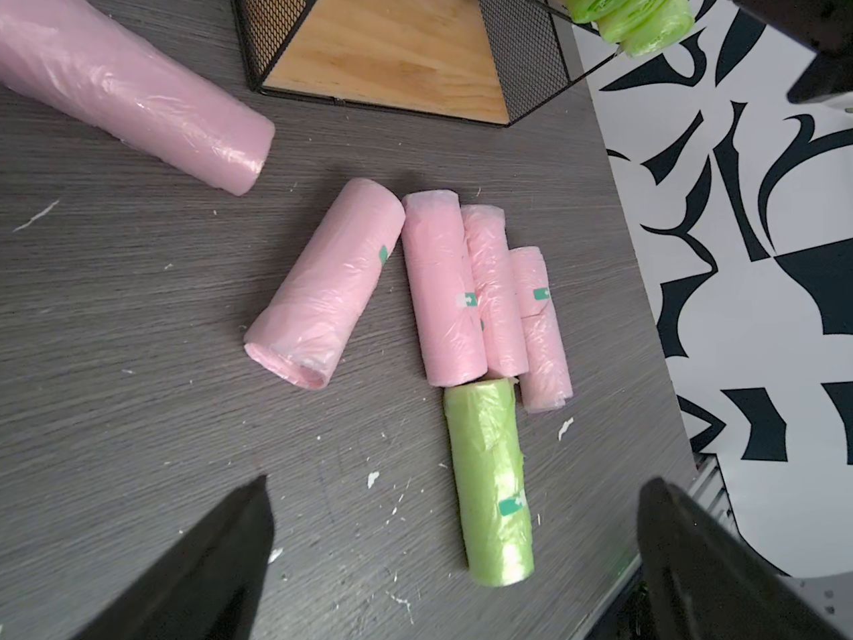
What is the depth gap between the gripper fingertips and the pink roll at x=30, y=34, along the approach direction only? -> Approximately 6.5 in.
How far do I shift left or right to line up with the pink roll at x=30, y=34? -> Left: 7.5 in.
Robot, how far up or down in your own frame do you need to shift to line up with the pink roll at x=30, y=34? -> Up: 3.2 in.
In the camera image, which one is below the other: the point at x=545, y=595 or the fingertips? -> The point at x=545, y=595.
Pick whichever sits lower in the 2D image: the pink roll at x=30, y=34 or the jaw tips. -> The jaw tips.
